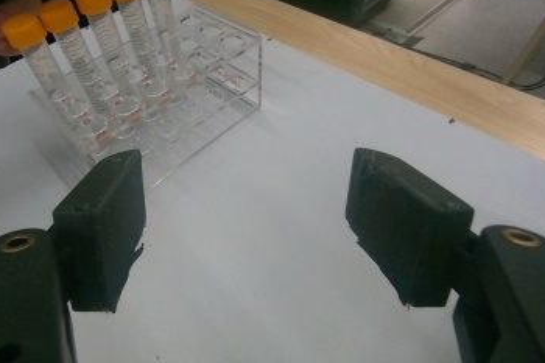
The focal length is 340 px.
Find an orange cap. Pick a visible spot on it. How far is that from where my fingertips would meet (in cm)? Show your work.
Where the fingertips would meet: pixel (249, 195), depth ≈ 11.2 cm
Orange cap: pixel (24, 31), depth ≈ 19.2 cm
Forward = object depth - fingertip depth = 19.2 - 11.2 = 8.0 cm
Right of the fingertips ≈ -12.2 cm
Down from the fingertips ≈ -8.9 cm
Total distance = √(forward² + right² + down²) = √(8.0² + (-12.2)² + (-8.9)²) = 17.1 cm
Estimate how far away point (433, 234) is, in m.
0.072
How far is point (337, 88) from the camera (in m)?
0.316
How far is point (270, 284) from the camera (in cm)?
21.0
